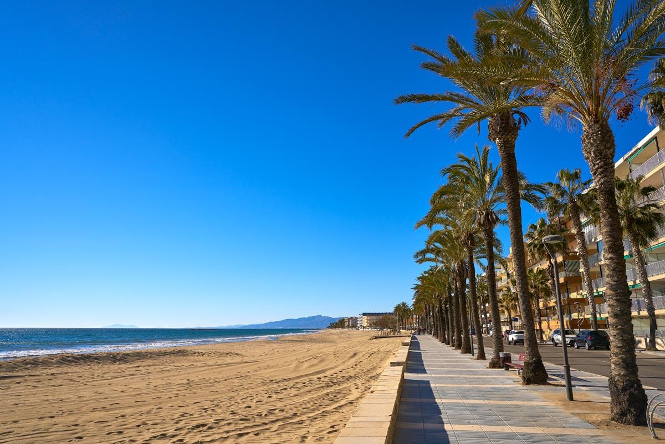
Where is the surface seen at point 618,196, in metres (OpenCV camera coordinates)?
(18.98, -1.67, 29.28)

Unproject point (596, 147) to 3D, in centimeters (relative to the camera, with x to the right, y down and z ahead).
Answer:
(507, -142, 850)

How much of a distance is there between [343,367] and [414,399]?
13.0 metres

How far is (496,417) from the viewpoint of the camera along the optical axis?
8.06 meters

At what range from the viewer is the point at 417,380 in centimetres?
1353

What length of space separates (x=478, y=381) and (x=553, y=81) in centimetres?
860

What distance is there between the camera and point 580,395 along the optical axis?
10266 millimetres

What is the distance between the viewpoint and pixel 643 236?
93.2 feet

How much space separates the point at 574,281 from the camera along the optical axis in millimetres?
49719

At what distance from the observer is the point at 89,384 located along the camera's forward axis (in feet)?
58.2

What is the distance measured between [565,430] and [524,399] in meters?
2.93

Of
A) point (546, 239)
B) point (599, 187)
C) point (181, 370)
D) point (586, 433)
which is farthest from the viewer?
point (181, 370)

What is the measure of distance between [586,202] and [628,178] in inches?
240

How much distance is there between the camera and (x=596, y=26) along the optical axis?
8.59 m

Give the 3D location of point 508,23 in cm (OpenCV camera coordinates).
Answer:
(365, -412, 915)

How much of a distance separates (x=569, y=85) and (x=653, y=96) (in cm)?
1817

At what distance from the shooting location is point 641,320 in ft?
124

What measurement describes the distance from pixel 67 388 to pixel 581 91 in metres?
19.2

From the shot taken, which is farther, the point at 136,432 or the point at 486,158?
the point at 486,158

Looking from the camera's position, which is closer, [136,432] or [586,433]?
[586,433]

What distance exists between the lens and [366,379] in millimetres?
16750

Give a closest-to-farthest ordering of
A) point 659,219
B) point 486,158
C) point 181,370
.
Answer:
point 486,158
point 181,370
point 659,219

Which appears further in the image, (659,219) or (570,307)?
(570,307)
